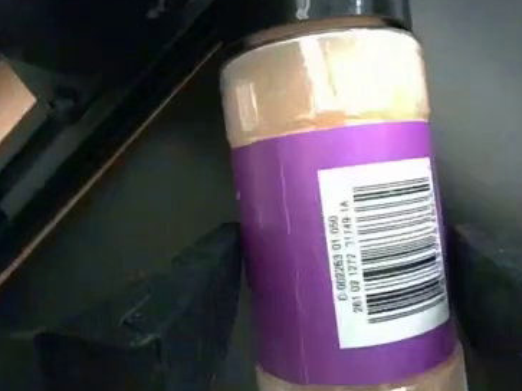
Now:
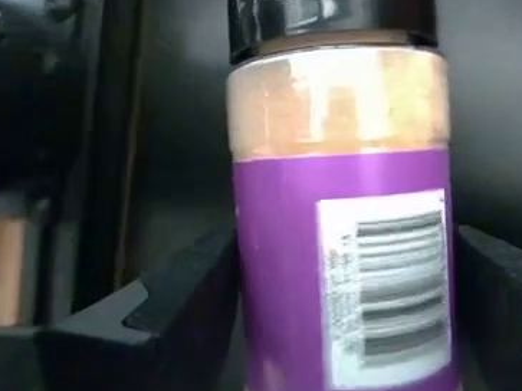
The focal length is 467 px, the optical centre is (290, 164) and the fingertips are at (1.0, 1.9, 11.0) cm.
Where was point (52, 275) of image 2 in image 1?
[34, 159]
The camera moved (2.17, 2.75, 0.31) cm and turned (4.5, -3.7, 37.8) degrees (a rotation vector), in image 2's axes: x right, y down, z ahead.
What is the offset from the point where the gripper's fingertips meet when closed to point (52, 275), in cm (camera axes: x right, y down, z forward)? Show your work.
Match in image 1: (34, 159)
Lens distortion: small
With the camera's turn undone = (34, 159) rotated by (-4.5, 3.7, -37.8) degrees = (127, 339)
Shift in x = 127 − 52 = 75 px
Pixels from centre = 127 − 290 = -163 px
Depth = (focal length × move right − pixels from centre × move ahead) ÷ shift = (467 × 2.17 − (-163) × 0.31) ÷ 75 = (1013.39 − (-50.53)) ÷ 75 = 1063.92 ÷ 75 = 14.2 cm
Right of the camera = (x − centre x) × depth ÷ focal length = (52 − 290) × 14.2 ÷ 467 = -7.2 cm
Down from the camera = (y − centre y) × depth ÷ focal length = (275 − 164) × 14.2 ÷ 467 = 3.4 cm
Offset = (right, down, depth) − fingertips = (-7.2, 3.4, 14.2) − (1.0, 1.9, 11.0) = (-8.2, 1.5, 3.2) cm
Would closing now pinch that exact spot? no
